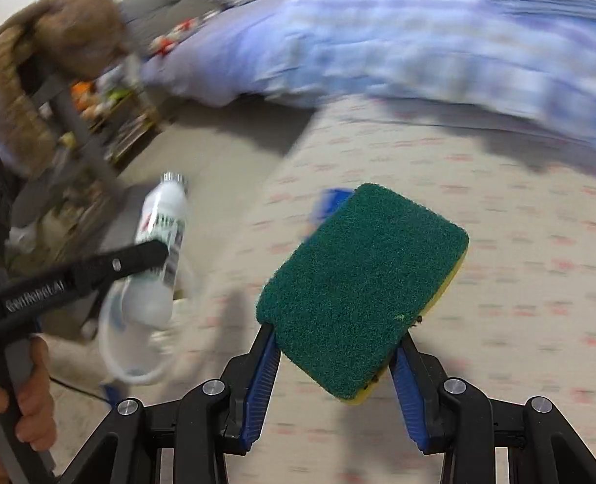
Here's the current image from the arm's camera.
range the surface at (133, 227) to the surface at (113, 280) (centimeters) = 87.6
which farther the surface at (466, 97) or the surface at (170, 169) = surface at (170, 169)
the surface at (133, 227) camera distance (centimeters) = 90.6
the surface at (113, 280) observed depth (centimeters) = 15.5
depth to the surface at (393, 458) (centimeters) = 16.5
